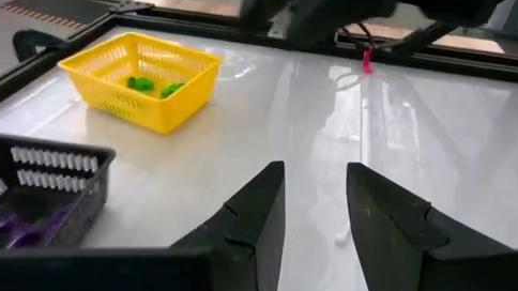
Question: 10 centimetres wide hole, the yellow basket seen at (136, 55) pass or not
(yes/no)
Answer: No.

